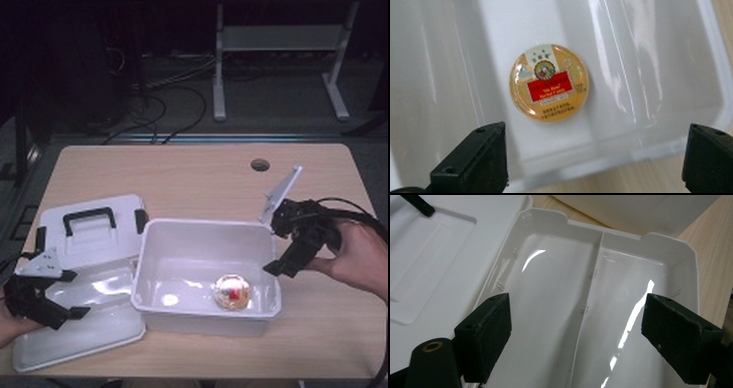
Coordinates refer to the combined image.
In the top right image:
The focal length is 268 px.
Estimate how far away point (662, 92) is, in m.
0.247
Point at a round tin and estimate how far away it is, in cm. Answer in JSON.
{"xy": [549, 86], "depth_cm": 23.6}
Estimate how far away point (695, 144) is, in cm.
9.3
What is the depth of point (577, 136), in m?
0.261
